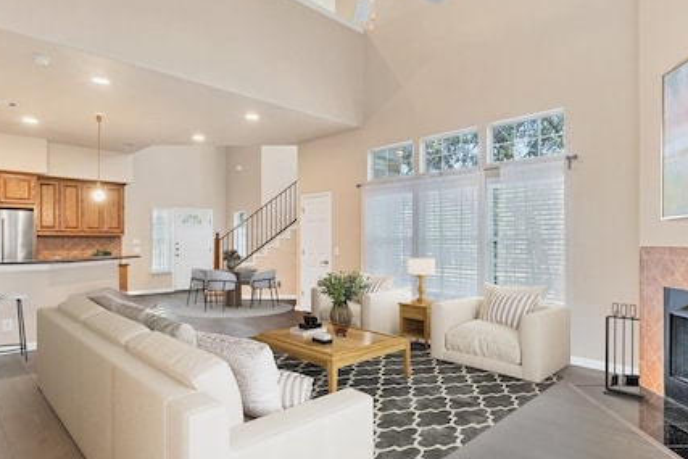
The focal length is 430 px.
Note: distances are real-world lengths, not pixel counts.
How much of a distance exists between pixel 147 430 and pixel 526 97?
496 cm

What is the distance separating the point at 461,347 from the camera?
13.9 feet

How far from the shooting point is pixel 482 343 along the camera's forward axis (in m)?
4.09

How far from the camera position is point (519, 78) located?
16.5 feet

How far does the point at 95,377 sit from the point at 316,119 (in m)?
4.88

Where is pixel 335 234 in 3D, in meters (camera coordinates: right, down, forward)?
(-0.12, 0.10, 7.37)

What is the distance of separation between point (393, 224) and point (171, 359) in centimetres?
489

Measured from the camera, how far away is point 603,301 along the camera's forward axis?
4.29 metres

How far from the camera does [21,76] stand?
15.2 feet

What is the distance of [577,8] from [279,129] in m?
4.30

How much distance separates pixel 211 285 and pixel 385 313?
4.17 meters

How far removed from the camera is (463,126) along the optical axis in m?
5.61

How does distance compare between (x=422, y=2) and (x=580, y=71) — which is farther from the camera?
(x=422, y=2)

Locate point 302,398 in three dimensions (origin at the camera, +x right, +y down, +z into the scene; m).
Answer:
(-0.22, 0.90, 2.26)

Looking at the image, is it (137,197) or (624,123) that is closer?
(624,123)

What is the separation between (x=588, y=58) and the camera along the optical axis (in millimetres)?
4453

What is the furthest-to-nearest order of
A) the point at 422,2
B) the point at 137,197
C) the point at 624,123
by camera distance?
1. the point at 137,197
2. the point at 422,2
3. the point at 624,123

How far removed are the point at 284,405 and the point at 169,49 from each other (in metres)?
3.92

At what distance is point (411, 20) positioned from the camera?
629cm

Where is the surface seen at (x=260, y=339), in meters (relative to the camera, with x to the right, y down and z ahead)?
(-0.78, 1.05, 4.10)

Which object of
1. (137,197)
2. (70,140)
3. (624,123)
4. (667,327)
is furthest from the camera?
(137,197)

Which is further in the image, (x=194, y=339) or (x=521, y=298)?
(x=521, y=298)

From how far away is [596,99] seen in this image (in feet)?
14.4
